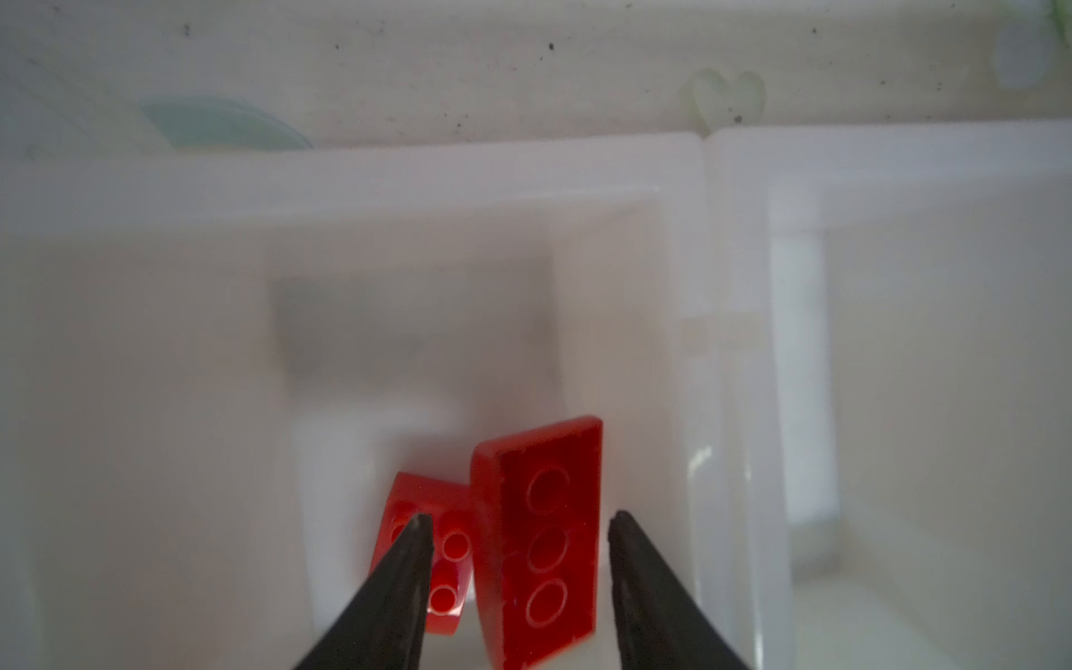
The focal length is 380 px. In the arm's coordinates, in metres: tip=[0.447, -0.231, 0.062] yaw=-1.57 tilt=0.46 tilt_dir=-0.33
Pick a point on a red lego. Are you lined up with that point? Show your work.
Red lego: pixel (534, 473)
Going straight down, the gripper lands at: (524, 537)
Offset right in the image ≈ 0.001 m
Offset up in the image ≈ 0.018 m
Image right, in the arm's axes = (cos(yaw), sin(yaw)) = (cos(-1.57), sin(-1.57)) = (0.001, -1.000)
Image up, in the arm's axes = (-sin(yaw), cos(yaw)) = (1.000, 0.001)
Move = offset right · image right + offset up · image up = 0.001 · (0.001, -1.000) + 0.018 · (1.000, 0.001) = (0.018, -0.001) m
Target = tip + move = (0.447, -0.231) + (0.018, -0.001) = (0.465, -0.232) m
Distance to move = √(0.018² + (-0.001)²) = 0.018 m
Lined up (within 0.02 m)? 0.018 < 0.02, so yes
